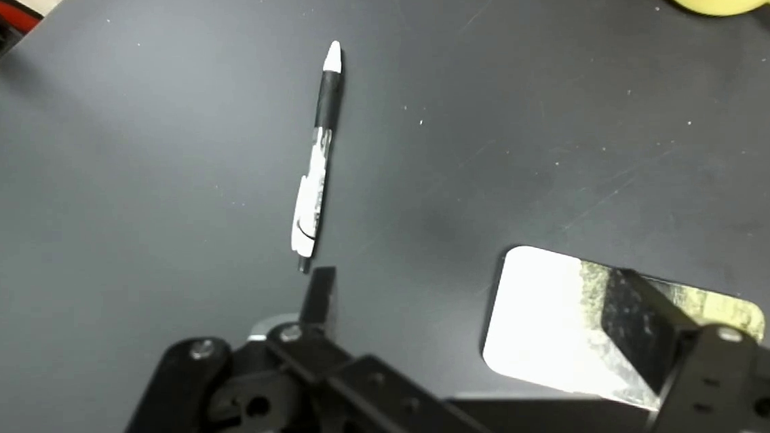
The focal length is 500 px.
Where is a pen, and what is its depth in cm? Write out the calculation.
Location: (310, 197)
Endpoints: (298, 266), (336, 41)
Size in the image = sqrt((336 - 298)^2 + (266 - 41)^2) = 228 px
True size: about 14.0 cm
Depth = focal length * true size / size in the image = 500 * 14.0 / 228 = 30.7 cm
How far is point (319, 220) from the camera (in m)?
0.303
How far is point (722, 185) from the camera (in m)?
0.294
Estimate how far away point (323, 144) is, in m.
0.303
